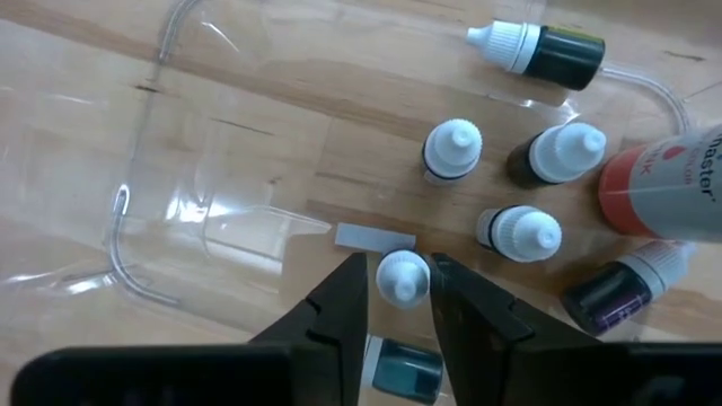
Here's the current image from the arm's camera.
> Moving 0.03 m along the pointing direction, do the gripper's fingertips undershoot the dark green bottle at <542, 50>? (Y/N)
Y.
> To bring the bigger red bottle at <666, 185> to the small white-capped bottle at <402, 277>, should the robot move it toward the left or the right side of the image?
left
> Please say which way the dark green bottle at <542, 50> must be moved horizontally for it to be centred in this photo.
left
